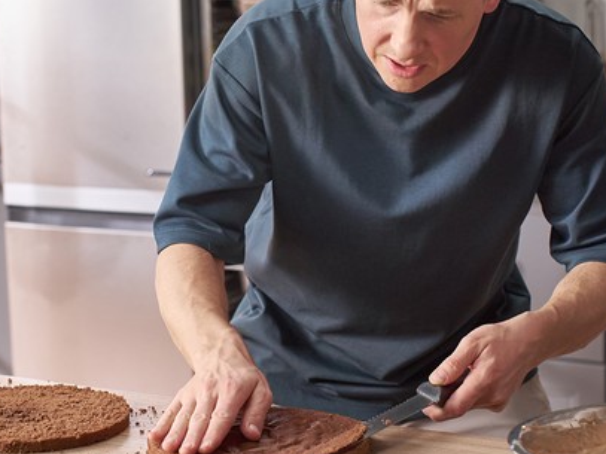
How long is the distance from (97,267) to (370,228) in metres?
2.04

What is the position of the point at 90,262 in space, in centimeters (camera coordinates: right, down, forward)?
(-59, 10, 404)

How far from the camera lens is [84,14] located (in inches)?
154

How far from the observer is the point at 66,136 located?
158 inches

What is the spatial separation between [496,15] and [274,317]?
0.55m

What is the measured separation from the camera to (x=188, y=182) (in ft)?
6.83

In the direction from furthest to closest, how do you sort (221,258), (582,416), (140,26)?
(140,26), (221,258), (582,416)

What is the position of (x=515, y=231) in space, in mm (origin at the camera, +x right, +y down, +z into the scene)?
(307, 6, 2161)

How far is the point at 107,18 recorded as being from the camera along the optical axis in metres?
3.89

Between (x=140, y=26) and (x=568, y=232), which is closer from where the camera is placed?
(x=568, y=232)

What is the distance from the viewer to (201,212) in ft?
6.83

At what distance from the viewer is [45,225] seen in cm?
411

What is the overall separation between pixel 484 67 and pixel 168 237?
51 cm

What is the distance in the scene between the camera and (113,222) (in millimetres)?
4012

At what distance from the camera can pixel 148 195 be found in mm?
3923

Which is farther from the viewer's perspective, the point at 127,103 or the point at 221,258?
the point at 127,103

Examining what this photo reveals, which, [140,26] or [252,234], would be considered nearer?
[252,234]

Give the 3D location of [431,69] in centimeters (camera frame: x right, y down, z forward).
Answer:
(17, -21, 197)

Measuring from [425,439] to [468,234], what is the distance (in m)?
0.41

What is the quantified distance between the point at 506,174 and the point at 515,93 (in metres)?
0.12

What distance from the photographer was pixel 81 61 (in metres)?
3.95

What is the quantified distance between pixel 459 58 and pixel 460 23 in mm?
160

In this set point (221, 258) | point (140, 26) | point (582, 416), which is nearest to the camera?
point (582, 416)
